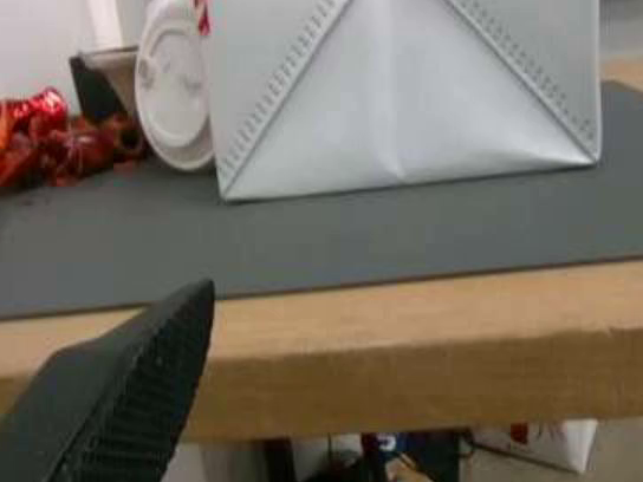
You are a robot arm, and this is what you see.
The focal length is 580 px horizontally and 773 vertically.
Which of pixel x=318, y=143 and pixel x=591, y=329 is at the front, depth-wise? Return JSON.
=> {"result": "pixel x=591, y=329"}
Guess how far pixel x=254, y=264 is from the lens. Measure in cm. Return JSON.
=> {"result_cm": 21.2}
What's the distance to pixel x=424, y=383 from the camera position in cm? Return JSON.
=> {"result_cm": 14.5}
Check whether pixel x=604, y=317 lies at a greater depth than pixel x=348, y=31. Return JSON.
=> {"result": false}
